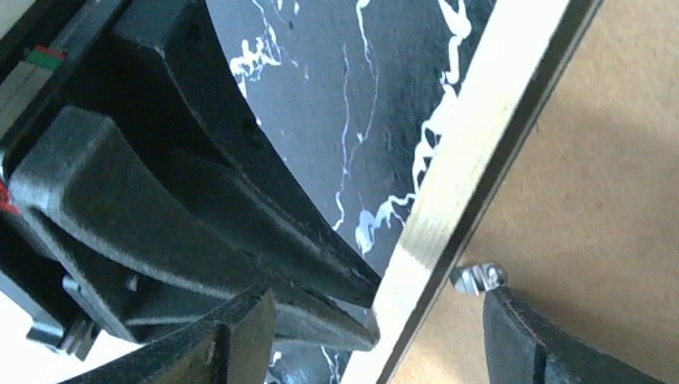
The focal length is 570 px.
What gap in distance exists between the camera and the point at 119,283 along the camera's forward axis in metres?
0.160

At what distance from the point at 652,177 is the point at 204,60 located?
105 millimetres

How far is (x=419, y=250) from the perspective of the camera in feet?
0.526

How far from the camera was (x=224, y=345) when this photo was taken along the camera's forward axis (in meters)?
0.109

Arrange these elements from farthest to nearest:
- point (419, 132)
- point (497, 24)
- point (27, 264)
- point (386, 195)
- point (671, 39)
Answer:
point (386, 195), point (419, 132), point (27, 264), point (497, 24), point (671, 39)

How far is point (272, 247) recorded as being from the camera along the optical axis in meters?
0.176

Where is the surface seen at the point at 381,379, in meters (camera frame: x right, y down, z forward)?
(0.016, 0.071, 0.209)

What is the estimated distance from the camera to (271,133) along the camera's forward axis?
10.33 inches

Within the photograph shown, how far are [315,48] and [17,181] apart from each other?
12.0cm

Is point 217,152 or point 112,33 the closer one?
point 112,33

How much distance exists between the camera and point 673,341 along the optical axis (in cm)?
10.9

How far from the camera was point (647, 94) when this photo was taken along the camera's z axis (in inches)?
3.91

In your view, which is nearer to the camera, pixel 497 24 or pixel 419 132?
pixel 497 24

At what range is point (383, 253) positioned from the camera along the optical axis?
0.212 metres

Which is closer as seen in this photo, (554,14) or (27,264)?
(554,14)

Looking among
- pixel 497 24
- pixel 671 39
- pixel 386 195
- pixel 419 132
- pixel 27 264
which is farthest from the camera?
pixel 386 195

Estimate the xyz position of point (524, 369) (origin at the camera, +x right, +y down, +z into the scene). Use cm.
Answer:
(3.4, 3.3, 9.9)

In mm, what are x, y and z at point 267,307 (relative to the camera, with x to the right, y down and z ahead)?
(-18, 30, 144)

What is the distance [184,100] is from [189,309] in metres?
0.065

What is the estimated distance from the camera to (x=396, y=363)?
0.203m

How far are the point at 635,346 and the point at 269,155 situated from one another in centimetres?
11.0

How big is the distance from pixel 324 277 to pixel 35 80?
98 mm

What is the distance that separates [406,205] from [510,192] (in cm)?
5.8
